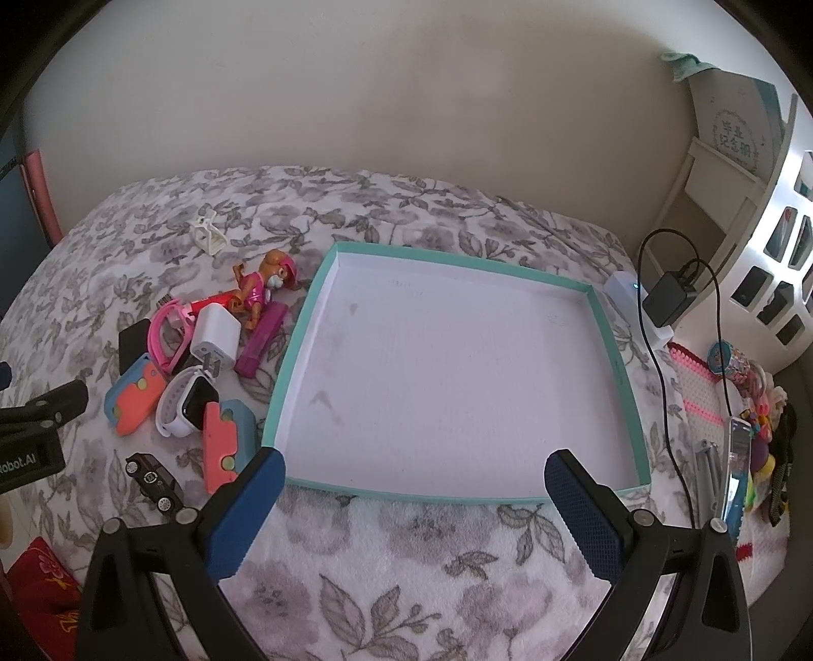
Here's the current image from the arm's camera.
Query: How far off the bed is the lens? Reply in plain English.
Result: The camera is at 21.3 cm.
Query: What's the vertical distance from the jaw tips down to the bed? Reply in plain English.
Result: The tips are 8.7 cm up.
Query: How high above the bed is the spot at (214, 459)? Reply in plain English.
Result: Its height is 1.8 cm.
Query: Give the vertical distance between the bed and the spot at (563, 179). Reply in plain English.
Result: Its height is 5.3 cm.
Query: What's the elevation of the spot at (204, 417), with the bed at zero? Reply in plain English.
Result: Its height is 1.6 cm.
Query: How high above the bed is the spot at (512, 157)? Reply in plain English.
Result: It's 6.4 cm up.
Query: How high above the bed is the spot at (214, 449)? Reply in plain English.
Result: It's 1.8 cm up.
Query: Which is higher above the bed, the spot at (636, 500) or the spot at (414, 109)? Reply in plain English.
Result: The spot at (414, 109) is higher.
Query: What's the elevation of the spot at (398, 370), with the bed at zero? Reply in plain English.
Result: Its height is 0.0 cm.
